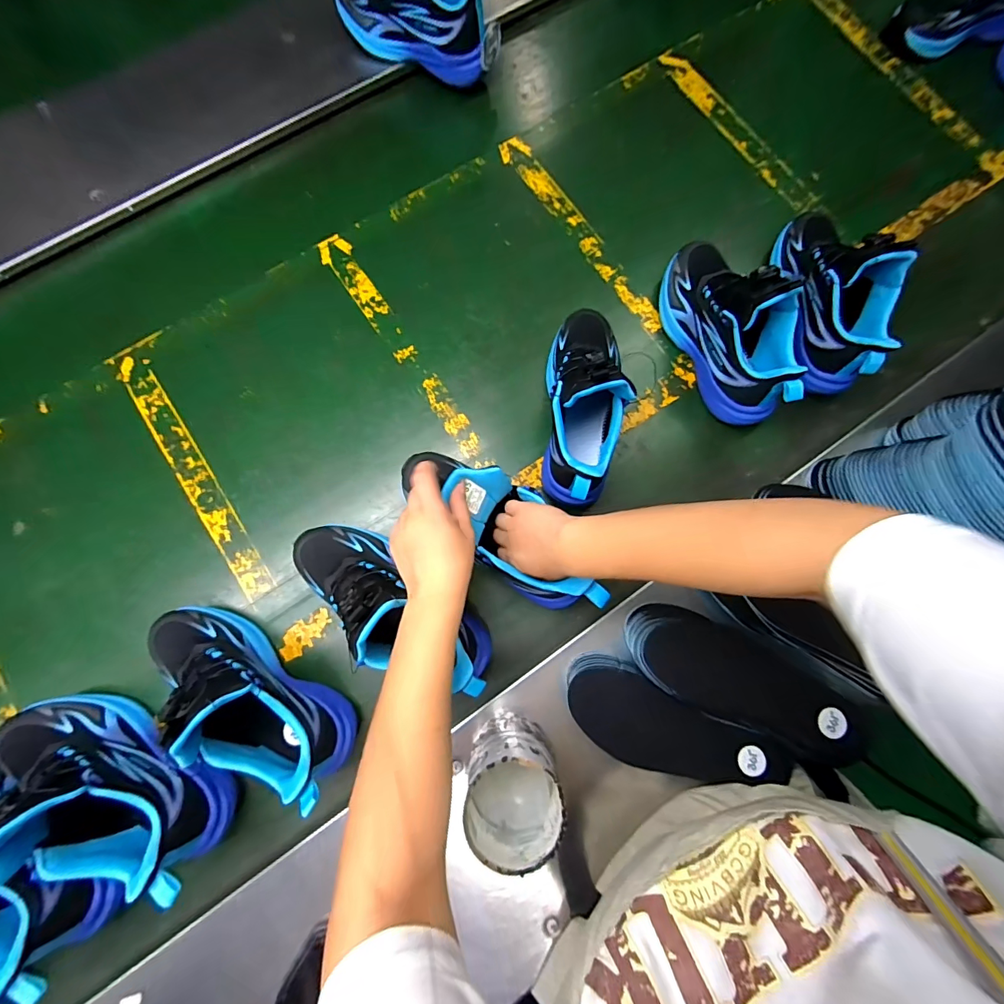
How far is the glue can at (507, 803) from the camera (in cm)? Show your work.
Edge pixels: (514, 712), (514, 875)
True span across the view ≈ 15.2 cm
Span in pixels = 875 − 712 = 163 px
Focal length ≈ 430 px
Depth = focal length × true span ÷ span in pixels = 430 × 15.2 ÷ 163 = 40.1 cm
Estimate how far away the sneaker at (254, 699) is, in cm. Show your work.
Edge pixels: (149, 629), (344, 763)
True span across the view ≈ 23.0 cm
Span in pixels = √((344 − 149)² + (763 − 629)²) = 237 px
Depth = focal length × true span ÷ span in pixels = 430 × 23.0 ÷ 237 = 41.7 cm
